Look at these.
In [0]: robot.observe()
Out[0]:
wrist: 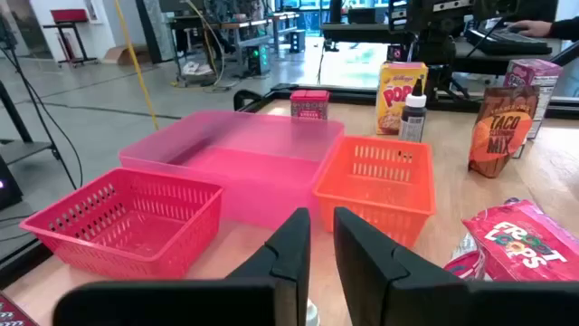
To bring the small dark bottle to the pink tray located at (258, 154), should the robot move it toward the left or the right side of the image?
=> left
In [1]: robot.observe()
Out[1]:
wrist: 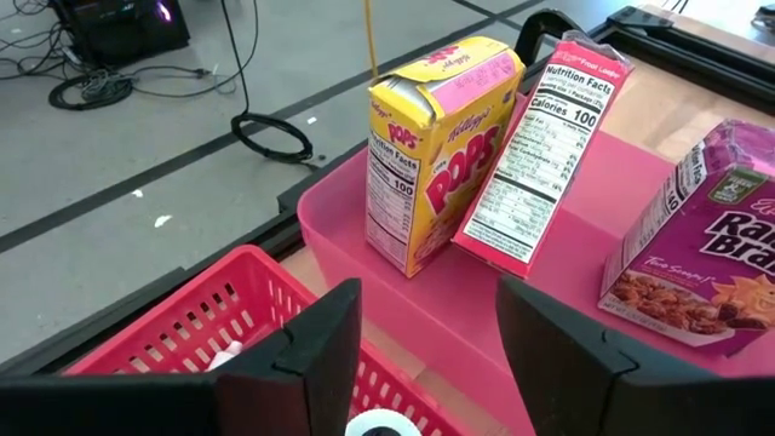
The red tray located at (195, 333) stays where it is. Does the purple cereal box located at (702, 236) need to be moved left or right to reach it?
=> left
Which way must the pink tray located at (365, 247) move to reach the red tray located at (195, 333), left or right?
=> left
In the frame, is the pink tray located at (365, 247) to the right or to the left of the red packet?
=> left
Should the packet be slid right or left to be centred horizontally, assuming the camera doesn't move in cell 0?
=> left
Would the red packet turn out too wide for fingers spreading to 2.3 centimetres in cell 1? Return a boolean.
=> true
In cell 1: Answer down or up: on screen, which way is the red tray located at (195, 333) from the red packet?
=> down
